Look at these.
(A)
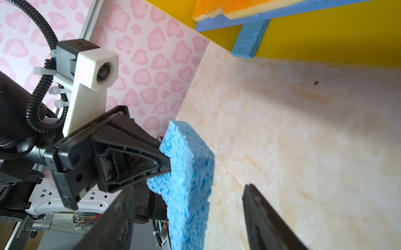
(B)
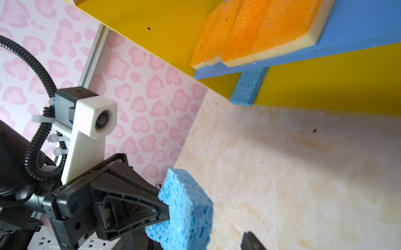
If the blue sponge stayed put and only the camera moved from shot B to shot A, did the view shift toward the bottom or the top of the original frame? the bottom
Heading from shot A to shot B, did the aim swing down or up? up
